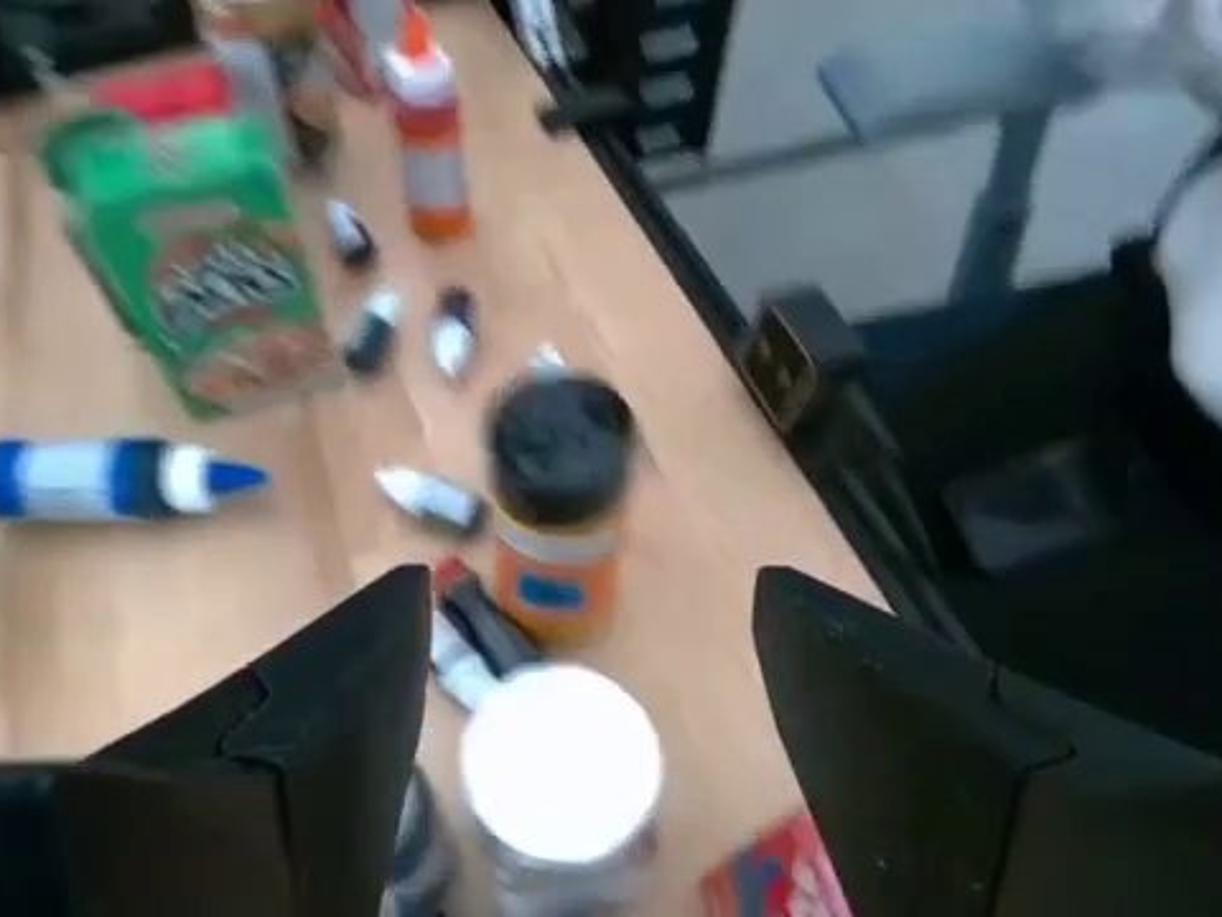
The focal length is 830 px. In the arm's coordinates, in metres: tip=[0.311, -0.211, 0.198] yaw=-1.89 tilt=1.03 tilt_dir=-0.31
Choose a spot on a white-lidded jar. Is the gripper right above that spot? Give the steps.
White-lidded jar: at (558, 742)
Going straight down, the gripper lands at: (577, 832)
Gap right in the picture: about -0.004 m
Gap up in the picture: about 0.019 m
Picture right, in the arm's axes = (cos(yaw), sin(yaw)) = (cos(-1.89), sin(-1.89)) = (-0.314, -0.949)
Picture up, in the arm's axes = (-sin(yaw), cos(yaw)) = (0.949, -0.314)
Move = gap right * picture right + gap up * picture up = -0.004 * (-0.314, -0.949) + 0.019 * (0.949, -0.314) = (0.019, -0.002) m
Target = tip + move = (0.311, -0.211) + (0.019, -0.002) = (0.330, -0.213) m
Length of the move = sqrt(0.019^2 + (-0.002)^2) = 0.019 m
Lined up (within 0.02 m)? 0.019 < 0.02, so yes
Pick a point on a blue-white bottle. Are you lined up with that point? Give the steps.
Blue-white bottle: at (77, 480)
Going straight down, the gripper lands at: (577, 832)
Gap right in the picture: about -0.195 m
Gap up in the picture: about 0.154 m
Picture right, in the arm's axes = (cos(yaw), sin(yaw)) = (cos(-1.89), sin(-1.89)) = (-0.314, -0.949)
Picture up, in the arm's axes = (-sin(yaw), cos(yaw)) = (0.949, -0.314)
Move = gap right * picture right + gap up * picture up = -0.195 * (-0.314, -0.949) + 0.154 * (0.949, -0.314) = (0.207, 0.137) m
Target = tip + move = (0.311, -0.211) + (0.207, 0.137) = (0.518, -0.074) m
Length of the move = sqrt(0.207^2 + 0.137^2) = 0.248 m
Lined up (within 0.02 m)? 0.248 >= 0.02, so no
